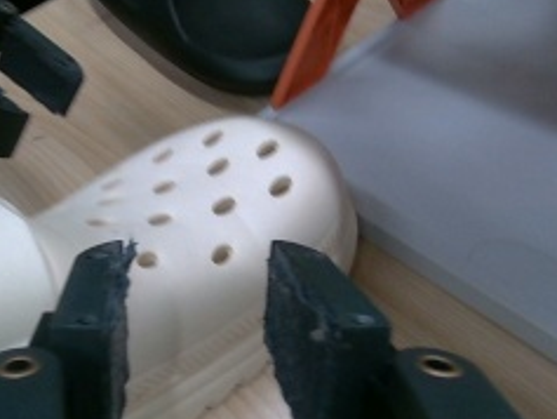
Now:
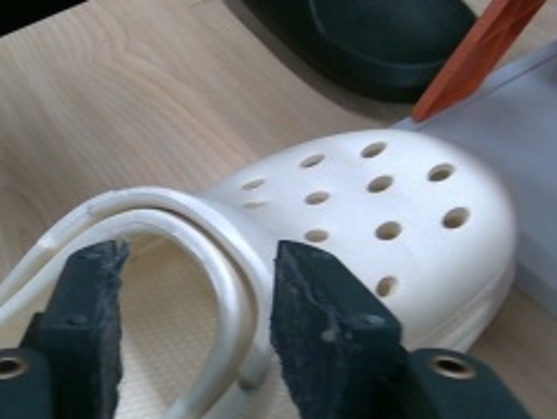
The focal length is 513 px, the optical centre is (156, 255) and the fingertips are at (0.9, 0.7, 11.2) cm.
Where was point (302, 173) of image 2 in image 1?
[154, 167]
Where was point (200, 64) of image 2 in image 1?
[87, 84]
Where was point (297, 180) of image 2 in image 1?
[149, 174]
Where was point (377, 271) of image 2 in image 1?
[213, 243]
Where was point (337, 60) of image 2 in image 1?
[202, 63]
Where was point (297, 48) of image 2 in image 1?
[169, 57]
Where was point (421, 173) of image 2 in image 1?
[252, 151]
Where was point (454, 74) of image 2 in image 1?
[299, 61]
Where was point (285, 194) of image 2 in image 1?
[137, 187]
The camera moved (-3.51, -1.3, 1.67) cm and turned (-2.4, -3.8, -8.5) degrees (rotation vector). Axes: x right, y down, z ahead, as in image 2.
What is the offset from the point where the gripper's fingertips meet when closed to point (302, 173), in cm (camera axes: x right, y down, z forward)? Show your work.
Match in image 1: (154, 167)
Lens distortion: small
Corrected for the turn = (154, 167) rotated by (2.4, 3.8, 8.5) degrees = (203, 148)
Disparity in x = 203 − 302 = -99 px
Pixels from centre = 203 − 156 = 47 px
Depth = (focal length × move right − pixels from centre × move ahead) / disparity = (513 × (-3.51) − 47 × 1.67) / (-99) = (-1800.63 − 78.49) / (-99) = -1879.12 / (-99) = 19.0 cm
Right of the camera = (x − centre x) × depth / focal length = (302 − 156) × 19.0 / 513 = 5.4 cm
Down from the camera = (y − centre y) × depth / focal length = (173 − 255) × 19.0 / 513 = -3.0 cm
From the fingertips = (right, down, depth) − fingertips = (5.4, -3.0, 19.0) − (0.9, 0.7, 11.2) = (4.5, -3.7, 7.8) cm
Is that point where the fingertips would close? no
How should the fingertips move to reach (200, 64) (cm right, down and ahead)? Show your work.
Match in image 1: (87, 84)
Lens distortion: small
Corrected for the turn = (87, 84) rotated by (2.4, 3.8, 8.5) degrees = (148, 55)
Disparity in x = 148 − 200 = -52 px
Pixels from centre = 148 − 156 = -8 px
Depth = (focal length × move right − pixels from centre × move ahead) / disparity = (513 × (-3.51) − (-8) × 1.67) / (-52) = (-1800.63 − (-13.36)) / (-52) = -1787.27 / (-52) = 34.4 cm
Right of the camera = (x − centre x) × depth / focal length = (200 − 156) × 34.4 / 513 = 3.0 cm
Down from the camera = (y − centre y) × depth / focal length = (64 − 255) × 34.4 / 513 = -12.8 cm
From the fingertips = (right, down, depth) − fingertips = (3.0, -12.8, 34.4) − (0.9, 0.7, 11.2) = (2.1, -13.5, 23.2) cm
Is that point where the fingertips would close? no
